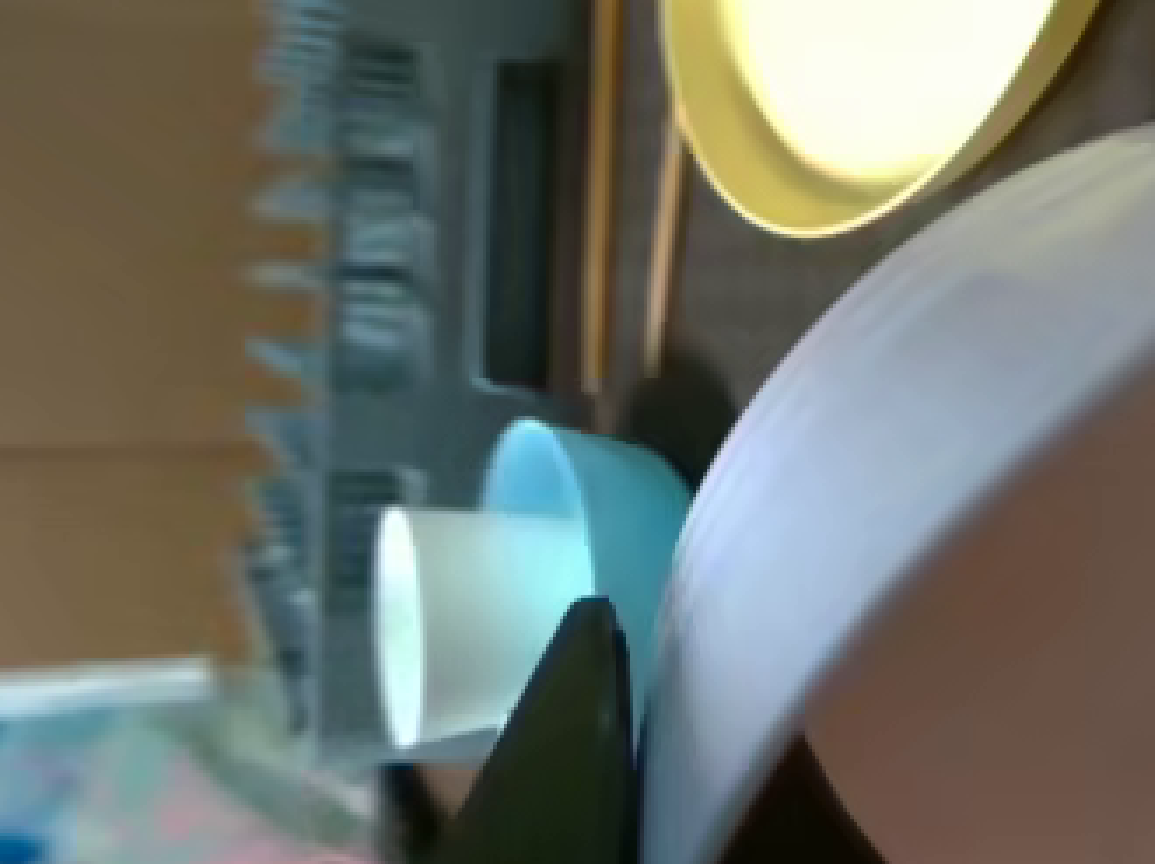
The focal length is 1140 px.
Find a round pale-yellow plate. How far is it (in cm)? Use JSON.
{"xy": [859, 71], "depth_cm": 28.6}
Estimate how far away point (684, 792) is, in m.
0.07
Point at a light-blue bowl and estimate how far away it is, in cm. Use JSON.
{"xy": [631, 494], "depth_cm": 34.5}
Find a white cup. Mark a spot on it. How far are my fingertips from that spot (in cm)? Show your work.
Where the fingertips would meet: pixel (624, 691), depth ≈ 9.5 cm
White cup: pixel (477, 571), depth ≈ 35.3 cm
Ahead = object depth - fingertip depth = 35.3 - 9.5 = 25.8 cm
Right of the fingertips ≈ -4.6 cm
Down from the fingertips ≈ 5.8 cm
Total distance = sqrt(ahead^2 + right^2 + down^2) = sqrt(25.8^2 + (-4.6)^2 + 5.8^2) = 26.8 cm
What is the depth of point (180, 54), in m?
1.00
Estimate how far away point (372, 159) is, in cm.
48.9
